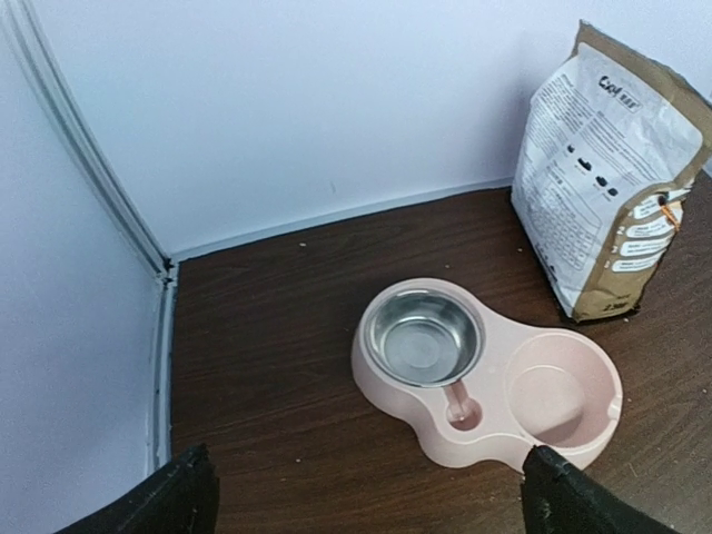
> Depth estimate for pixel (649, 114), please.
26.8cm
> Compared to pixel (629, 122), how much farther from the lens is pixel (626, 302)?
9.2cm
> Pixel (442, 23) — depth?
39.3cm
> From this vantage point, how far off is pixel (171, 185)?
47.8cm
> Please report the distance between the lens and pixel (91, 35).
29.0cm
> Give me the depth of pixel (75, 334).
32.3cm
